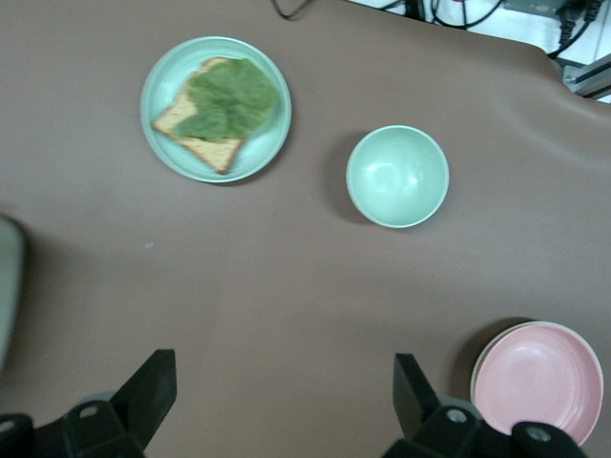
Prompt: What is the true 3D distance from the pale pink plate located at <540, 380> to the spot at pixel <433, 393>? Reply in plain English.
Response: That's roughly 546 mm.

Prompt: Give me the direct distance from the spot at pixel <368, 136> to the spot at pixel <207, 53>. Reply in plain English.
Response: My estimate is 253 mm.

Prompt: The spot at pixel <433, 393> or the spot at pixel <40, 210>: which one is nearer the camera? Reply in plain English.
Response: That's the spot at pixel <433, 393>.

